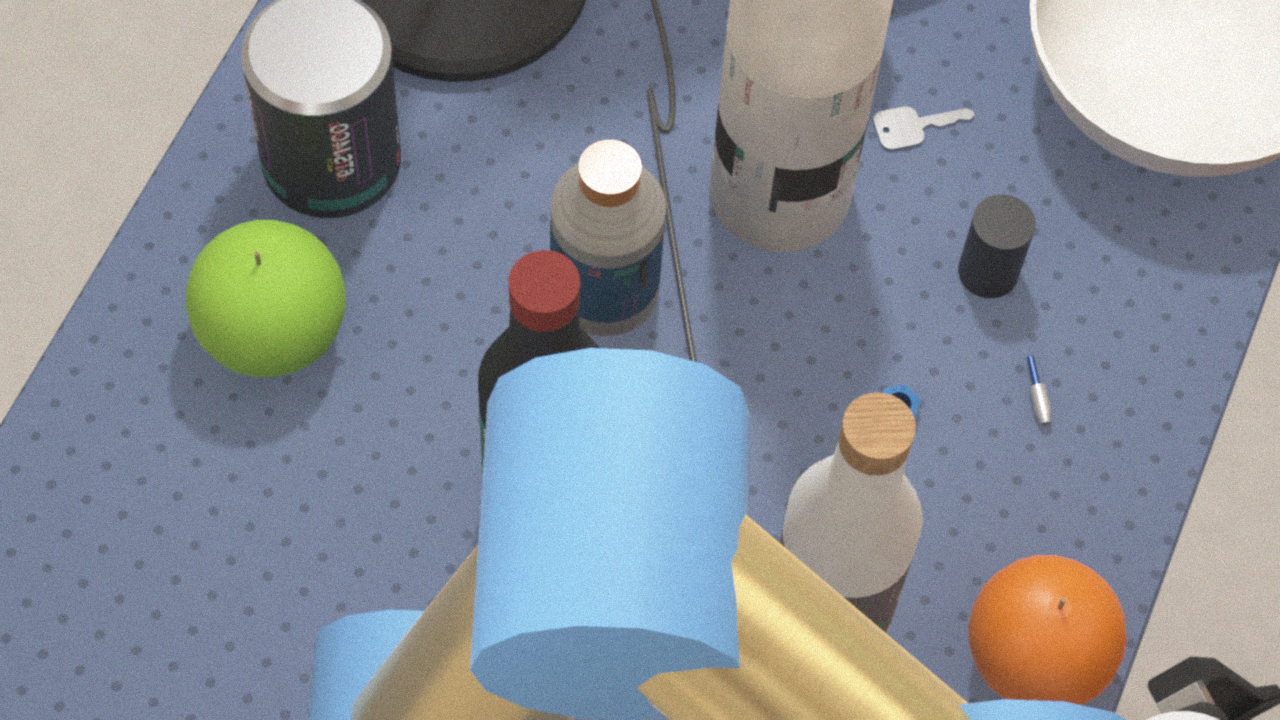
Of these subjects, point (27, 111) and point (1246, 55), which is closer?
point (1246, 55)

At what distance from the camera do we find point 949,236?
1.371 meters

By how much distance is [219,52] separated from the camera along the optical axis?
2.505 m

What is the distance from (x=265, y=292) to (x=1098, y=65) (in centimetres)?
47.8

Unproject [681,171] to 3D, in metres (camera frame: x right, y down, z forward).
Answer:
(0.022, -0.101, 1.383)

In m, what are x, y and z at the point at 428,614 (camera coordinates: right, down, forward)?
(-0.081, 0.097, 0.989)

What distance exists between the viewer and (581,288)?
129.7 cm

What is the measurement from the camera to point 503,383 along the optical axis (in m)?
0.898

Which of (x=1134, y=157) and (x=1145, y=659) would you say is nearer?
(x=1134, y=157)

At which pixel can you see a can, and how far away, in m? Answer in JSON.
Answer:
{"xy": [323, 105], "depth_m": 1.266}

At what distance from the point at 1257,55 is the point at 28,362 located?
130.0cm

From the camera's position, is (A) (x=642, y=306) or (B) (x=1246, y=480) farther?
(B) (x=1246, y=480)

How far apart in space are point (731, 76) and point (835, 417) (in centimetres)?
18.8

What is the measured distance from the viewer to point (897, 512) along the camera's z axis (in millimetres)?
1113

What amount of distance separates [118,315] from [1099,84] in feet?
1.771

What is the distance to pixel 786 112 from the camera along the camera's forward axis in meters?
1.243

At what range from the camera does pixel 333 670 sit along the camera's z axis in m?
1.107

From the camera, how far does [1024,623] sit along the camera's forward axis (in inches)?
47.37
